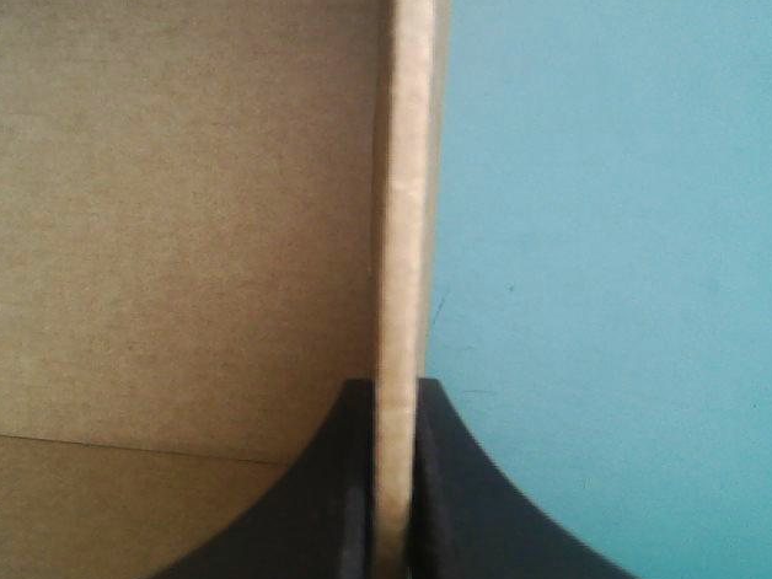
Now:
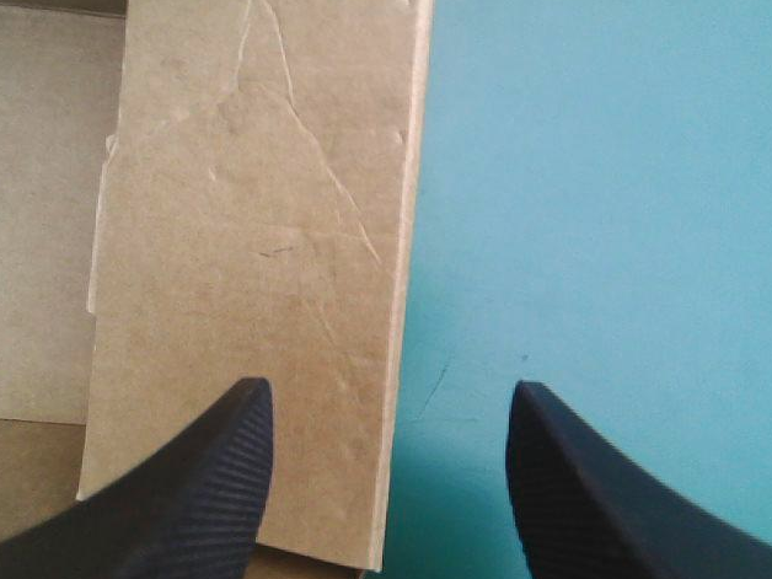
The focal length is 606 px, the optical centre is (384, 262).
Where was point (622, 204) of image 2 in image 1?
[594, 147]
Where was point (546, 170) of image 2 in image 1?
[525, 120]
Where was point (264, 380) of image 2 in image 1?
on the gripper
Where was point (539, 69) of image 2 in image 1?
[510, 33]
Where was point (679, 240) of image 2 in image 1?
[647, 175]
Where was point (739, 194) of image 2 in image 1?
[695, 132]
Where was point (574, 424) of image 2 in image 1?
on the gripper
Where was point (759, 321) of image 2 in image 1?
[724, 242]
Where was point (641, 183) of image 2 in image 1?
[608, 127]
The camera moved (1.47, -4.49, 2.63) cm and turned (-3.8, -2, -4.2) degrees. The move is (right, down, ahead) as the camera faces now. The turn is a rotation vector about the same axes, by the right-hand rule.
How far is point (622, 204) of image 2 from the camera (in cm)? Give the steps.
Same point in image 1: (594, 147)
Lens distortion: small
Without the rotation = (594, 147) rotated by (3.8, 2, 4.2) degrees = (631, 120)
Disparity in y = 120 - 204 = -84 px
Pixels from centre = 120 - 262 = -142 px
Depth = (focal length · move down - pixels from centre · move ahead) / disparity = (606 · (-4.49) - (-142) · 2.63) / (-84) = (-2720.94 - (-373.46)) / (-84) = -2347.48 / (-84) = 27.9 cm
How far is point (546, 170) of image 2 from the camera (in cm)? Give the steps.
Same point in image 1: (525, 120)
Lens distortion: small
Without the rotation = (525, 120) rotated by (3.8, 2, 4.2) degrees = (562, 87)
Disparity in y = 87 - 170 = -83 px
Pixels from centre = 87 - 262 = -175 px
Depth = (focal length · move down - pixels from centre · move ahead) / disparity = (606 · (-4.49) - (-175) · 2.63) / (-83) = (-2720.94 - (-460.25)) / (-83) = -2260.69 / (-83) = 27.2 cm
